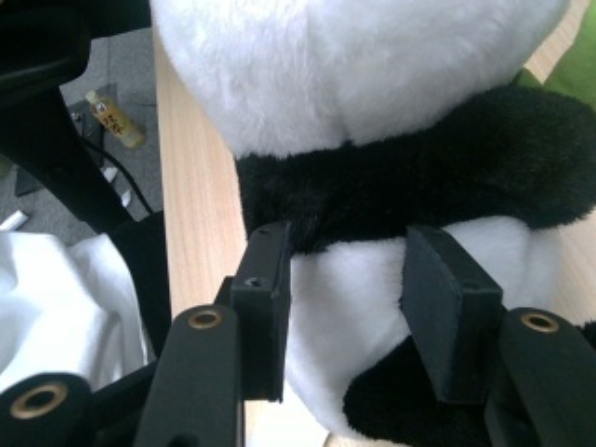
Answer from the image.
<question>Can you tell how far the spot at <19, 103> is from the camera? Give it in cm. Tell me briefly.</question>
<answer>About 36.4 centimetres from the camera.</answer>
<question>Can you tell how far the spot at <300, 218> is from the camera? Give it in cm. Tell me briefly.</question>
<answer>About 13.6 centimetres from the camera.</answer>
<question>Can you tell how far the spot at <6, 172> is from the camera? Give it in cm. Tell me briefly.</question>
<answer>About 132.5 centimetres from the camera.</answer>
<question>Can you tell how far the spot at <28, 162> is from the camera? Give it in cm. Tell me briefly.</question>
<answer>About 43.0 centimetres from the camera.</answer>
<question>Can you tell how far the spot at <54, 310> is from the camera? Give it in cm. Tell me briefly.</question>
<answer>About 31.2 centimetres from the camera.</answer>
